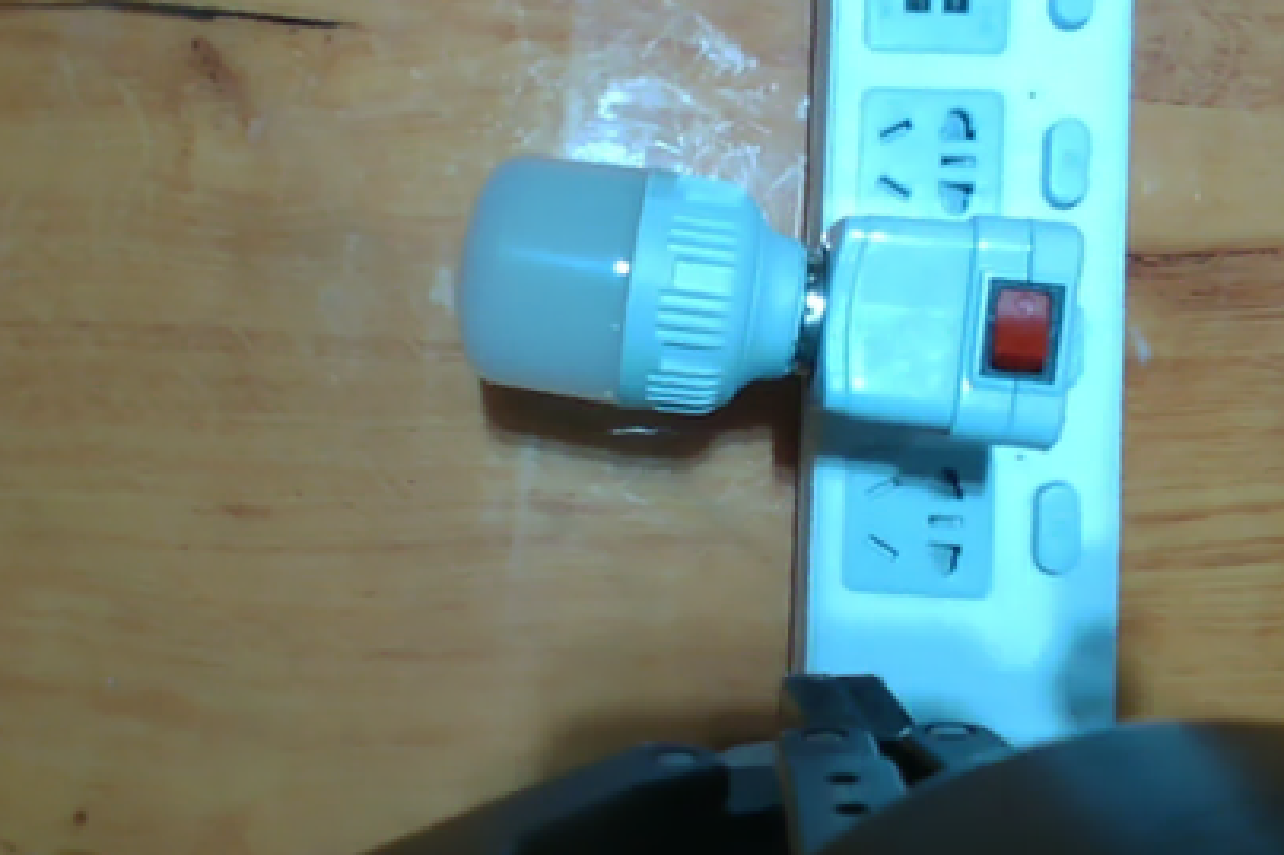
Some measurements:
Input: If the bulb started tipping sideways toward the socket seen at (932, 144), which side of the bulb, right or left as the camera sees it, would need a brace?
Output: Right.
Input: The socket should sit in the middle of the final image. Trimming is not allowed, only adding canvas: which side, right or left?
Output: Right.
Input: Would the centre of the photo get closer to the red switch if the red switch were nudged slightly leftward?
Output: Yes.
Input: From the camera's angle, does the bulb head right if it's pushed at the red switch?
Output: Yes.
